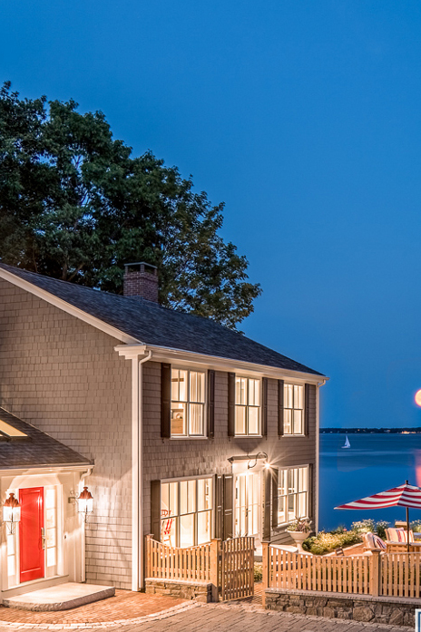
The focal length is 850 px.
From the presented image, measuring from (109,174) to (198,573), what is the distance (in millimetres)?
20686

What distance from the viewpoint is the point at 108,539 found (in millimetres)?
16806

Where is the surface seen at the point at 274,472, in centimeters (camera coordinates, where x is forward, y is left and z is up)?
(2315, -173, -424)

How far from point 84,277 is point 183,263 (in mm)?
4237

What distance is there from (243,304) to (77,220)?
324 inches

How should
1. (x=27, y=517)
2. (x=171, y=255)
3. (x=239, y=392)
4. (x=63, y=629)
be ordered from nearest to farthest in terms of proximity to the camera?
(x=63, y=629) < (x=27, y=517) < (x=239, y=392) < (x=171, y=255)

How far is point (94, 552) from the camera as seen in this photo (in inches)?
667

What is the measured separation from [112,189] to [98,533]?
1904 cm

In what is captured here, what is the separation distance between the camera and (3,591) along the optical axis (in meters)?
15.2

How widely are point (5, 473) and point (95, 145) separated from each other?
71.8ft

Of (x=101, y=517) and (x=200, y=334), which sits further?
(x=200, y=334)

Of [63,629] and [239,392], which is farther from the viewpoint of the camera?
[239,392]

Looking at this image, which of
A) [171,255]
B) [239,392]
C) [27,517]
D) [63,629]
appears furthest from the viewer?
[171,255]

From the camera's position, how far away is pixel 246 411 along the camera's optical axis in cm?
2187

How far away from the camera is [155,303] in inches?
958

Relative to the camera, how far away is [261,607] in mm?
15326

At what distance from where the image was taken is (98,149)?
34.7 meters

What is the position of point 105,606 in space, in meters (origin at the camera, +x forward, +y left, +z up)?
(15.16, 1.83, -5.08)

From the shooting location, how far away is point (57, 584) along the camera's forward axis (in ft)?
53.6

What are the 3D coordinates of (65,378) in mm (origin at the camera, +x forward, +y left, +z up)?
(17694, 2988, -1288)

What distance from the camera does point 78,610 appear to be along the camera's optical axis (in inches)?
582

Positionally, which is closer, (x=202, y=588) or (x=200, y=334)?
(x=202, y=588)

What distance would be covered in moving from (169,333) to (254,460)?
442 centimetres
